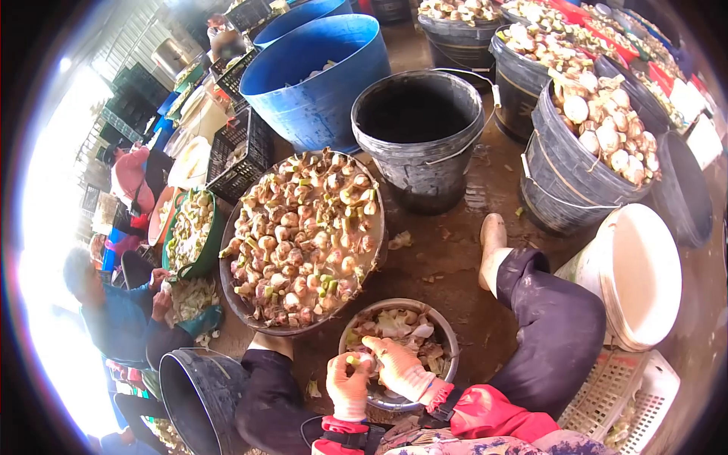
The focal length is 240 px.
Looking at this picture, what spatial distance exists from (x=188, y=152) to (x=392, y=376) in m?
1.636

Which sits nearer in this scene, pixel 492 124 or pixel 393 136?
pixel 393 136

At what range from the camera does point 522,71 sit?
1.545 ft

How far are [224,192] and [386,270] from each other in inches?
35.69

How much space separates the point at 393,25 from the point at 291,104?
165.1 cm

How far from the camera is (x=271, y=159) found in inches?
42.44

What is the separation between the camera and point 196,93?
130.6 centimetres

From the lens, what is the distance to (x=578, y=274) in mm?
400

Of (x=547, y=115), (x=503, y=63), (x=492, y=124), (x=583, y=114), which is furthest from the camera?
(x=492, y=124)

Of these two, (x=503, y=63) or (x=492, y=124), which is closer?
(x=503, y=63)

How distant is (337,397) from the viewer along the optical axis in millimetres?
338

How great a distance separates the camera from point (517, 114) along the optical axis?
2.208ft

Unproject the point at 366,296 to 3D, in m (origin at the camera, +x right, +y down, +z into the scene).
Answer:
(-0.061, 0.199, 0.739)

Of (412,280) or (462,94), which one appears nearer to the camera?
(462,94)

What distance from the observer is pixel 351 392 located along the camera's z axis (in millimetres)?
337

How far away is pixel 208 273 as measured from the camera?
958 millimetres

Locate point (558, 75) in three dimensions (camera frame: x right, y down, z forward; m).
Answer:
(0.395, -0.361, 0.330)

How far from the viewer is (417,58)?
1.757 metres

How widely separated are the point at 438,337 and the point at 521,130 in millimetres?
772

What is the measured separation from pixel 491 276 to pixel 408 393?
36.7cm

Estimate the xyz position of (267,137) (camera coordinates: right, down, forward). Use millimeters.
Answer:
(-653, -533, 1100)

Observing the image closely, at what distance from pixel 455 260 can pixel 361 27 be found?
1.075m

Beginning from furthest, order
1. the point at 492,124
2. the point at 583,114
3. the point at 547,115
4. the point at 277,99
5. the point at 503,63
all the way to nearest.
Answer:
the point at 492,124, the point at 277,99, the point at 503,63, the point at 547,115, the point at 583,114
